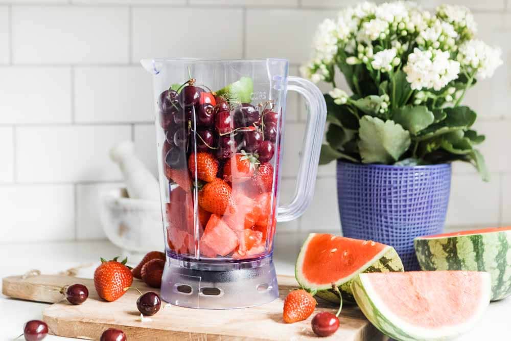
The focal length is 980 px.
how far away is the white pestle from the camera in this shot
In inches, please. Answer in JSON. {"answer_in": 46.6}
How far from the strawberry at (112, 279) is the watermelon wedge at (341, 264), in inches? Answer in JSON. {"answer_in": 9.1}
Which would the camera see as farther away: the strawberry at (112, 279) or the spot at pixel (90, 45)? Answer in JSON. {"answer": "spot at pixel (90, 45)"}
So is the blender pitcher further from the camera than 20 inches, would you say? Answer in JSON. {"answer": true}
Give the depth of the textured blue planter relative to the camera. In inches, please. Answer in JSON. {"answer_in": 43.9}
Does the watermelon wedge at (341, 264) lie farther from the camera than the spot at pixel (81, 129)? Answer in JSON. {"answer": false}
I'd like the distance from the camera to the spot at pixel (100, 142). In inches, please. Answer in JSON. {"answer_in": 50.4}
the depth at the spot at pixel (385, 126), in inches? Answer in JSON. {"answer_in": 42.7}
